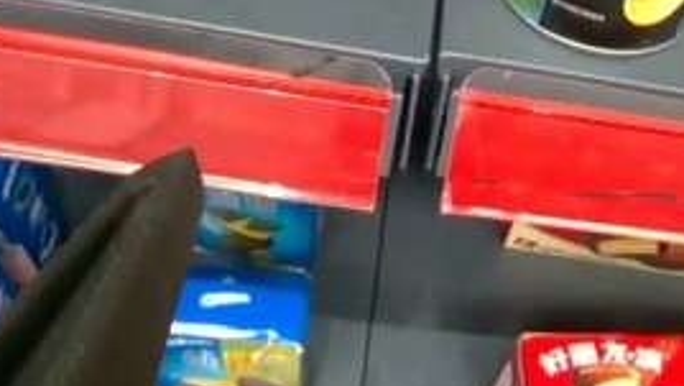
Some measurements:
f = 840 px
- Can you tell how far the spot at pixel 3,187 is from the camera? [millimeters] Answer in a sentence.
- In this image, the depth of the spot at pixel 3,187 is roughly 549 mm.
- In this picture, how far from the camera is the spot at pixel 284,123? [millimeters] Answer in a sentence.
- The camera depth at the spot at pixel 284,123 is 245 mm.
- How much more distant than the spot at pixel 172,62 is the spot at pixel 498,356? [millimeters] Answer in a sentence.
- Behind the spot at pixel 172,62, at a greater camera distance, sits the spot at pixel 498,356, by 365 mm.
